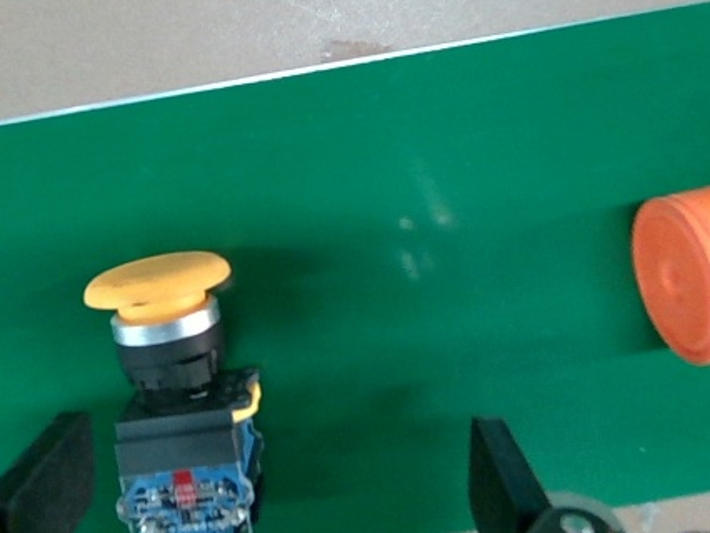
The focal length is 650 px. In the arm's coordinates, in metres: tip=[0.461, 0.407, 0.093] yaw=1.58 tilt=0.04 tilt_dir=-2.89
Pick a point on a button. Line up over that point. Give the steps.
Button: at (179, 415)
Going straight down, the gripper lands at: (293, 391)
Offset right in the image ≈ -0.027 m
Offset up in the image ≈ 0.006 m (measured parallel to the ground, though from here the point appears below the landing spot)
Image right, in the arm's axes = (cos(yaw), sin(yaw)) = (cos(1.58), sin(1.58)) = (-0.009, 1.000)
Image up, in the arm's axes = (-sin(yaw), cos(yaw)) = (-1.000, -0.009)
Move = offset right × image right + offset up × image up = -0.027 × (-0.009, 1.000) + 0.006 × (-1.000, -0.009) = (-0.006, -0.027) m
Goal = tip + move = (0.461, 0.407) + (-0.006, -0.027) = (0.455, 0.380) m
Length of the move = √((-0.006)² + (-0.027)²) = 0.028 m
Lined up before moving (within 0.02 m)? 0.028 ≥ 0.02, so no
